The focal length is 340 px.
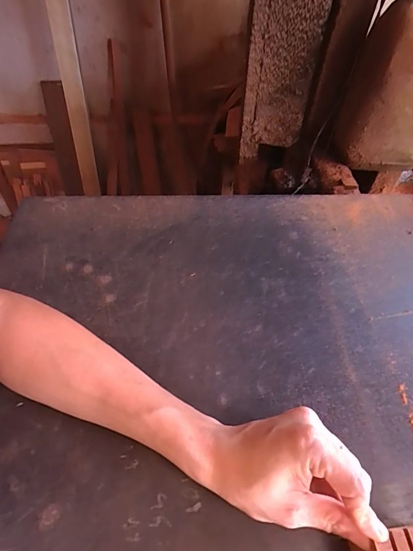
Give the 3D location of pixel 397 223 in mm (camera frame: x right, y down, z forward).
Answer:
(294, -80, 495)

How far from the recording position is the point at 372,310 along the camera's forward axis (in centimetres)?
40.4

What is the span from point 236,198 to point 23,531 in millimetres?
443

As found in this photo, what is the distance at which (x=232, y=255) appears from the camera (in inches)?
17.76

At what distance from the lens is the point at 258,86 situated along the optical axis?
625 mm

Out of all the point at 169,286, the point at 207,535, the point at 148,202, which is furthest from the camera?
the point at 148,202

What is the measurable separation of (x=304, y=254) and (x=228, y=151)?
0.672 meters

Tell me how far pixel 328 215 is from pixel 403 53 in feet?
0.915

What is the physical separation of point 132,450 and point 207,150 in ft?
3.463

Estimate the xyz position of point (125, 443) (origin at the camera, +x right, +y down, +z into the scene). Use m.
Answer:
(-0.073, 0.153, 0.317)

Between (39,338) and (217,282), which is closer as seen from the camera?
(39,338)

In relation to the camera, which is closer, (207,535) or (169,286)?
(207,535)

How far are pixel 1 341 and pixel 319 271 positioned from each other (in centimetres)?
35.8

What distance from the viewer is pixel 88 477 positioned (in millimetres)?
303

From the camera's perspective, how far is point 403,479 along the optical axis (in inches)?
11.75

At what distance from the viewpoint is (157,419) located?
10.97 inches

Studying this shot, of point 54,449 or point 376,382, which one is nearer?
point 54,449

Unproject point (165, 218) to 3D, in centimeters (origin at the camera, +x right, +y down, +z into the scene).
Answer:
(-5.8, -8.3, 49.1)

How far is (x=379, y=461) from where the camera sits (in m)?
0.307

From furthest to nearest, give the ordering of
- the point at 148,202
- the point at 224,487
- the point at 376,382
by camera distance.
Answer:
the point at 148,202
the point at 376,382
the point at 224,487

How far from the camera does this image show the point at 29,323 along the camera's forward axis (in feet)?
1.014

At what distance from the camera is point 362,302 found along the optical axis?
412 mm

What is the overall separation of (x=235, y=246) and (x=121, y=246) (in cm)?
15.3
